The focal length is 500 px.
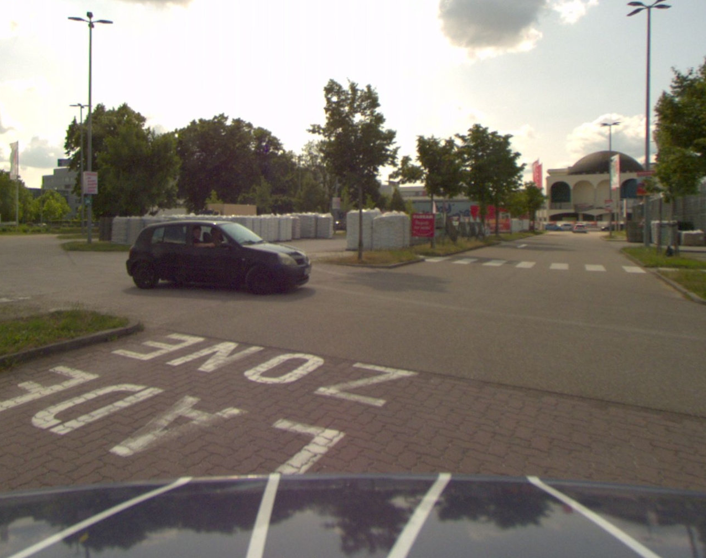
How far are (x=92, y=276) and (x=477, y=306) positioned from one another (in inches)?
389

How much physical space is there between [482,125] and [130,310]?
102 ft

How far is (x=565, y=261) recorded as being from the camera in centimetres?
2223

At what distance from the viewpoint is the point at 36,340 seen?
561cm

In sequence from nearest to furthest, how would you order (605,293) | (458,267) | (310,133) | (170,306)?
(170,306)
(605,293)
(310,133)
(458,267)

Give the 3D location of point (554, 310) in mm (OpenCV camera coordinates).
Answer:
(3494, 499, 9920)

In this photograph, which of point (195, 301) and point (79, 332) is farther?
point (195, 301)

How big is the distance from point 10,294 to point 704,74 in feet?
51.9

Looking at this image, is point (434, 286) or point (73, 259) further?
point (73, 259)

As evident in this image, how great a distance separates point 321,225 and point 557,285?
31.4 m

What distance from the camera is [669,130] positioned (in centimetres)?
1248

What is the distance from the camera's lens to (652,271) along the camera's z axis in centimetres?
1825

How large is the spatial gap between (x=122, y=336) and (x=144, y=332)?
655 mm

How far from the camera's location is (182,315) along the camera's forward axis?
7824 mm

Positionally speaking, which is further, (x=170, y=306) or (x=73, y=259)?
(x=73, y=259)

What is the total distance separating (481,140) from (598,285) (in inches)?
843

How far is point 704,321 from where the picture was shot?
946cm

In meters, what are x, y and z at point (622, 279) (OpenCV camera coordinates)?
(7.28, -0.10, 15.52)

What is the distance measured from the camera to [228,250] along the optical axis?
9.21 meters

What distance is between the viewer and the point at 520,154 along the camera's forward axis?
1328 inches

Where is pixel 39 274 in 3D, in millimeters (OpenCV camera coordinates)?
(-9003, -76, 13197)

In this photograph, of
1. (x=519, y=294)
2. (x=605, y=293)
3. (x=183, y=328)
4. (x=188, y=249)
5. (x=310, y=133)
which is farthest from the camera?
(x=310, y=133)

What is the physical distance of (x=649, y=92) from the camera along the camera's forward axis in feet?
87.6
